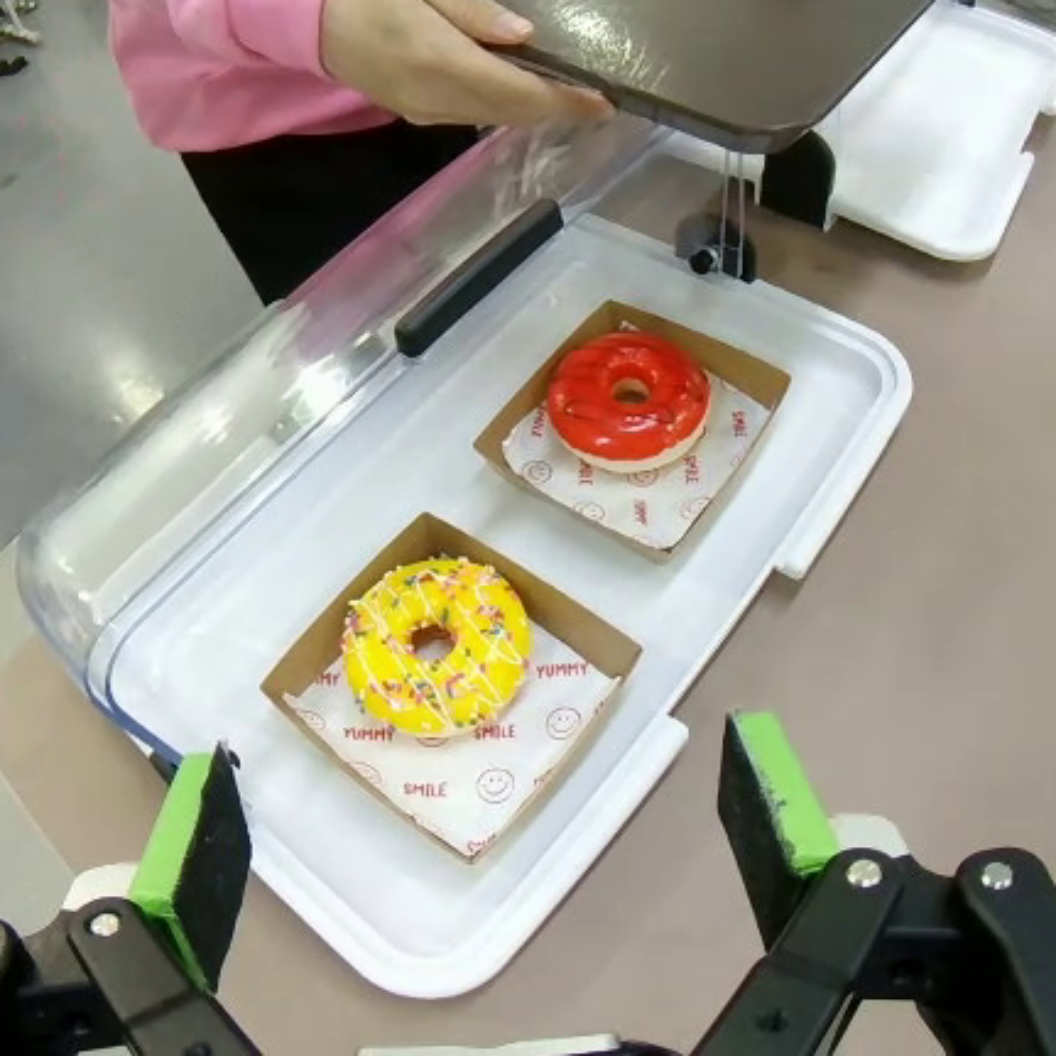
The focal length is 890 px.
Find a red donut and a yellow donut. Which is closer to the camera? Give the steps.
Red donut: at (628, 393), depth ≈ 50.2 cm
Yellow donut: at (432, 699), depth ≈ 41.3 cm
Comparison: 41.3 < 50.2
Closer: yellow donut
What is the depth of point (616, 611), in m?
0.452
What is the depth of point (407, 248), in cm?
36.3
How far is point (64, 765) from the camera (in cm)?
46.1
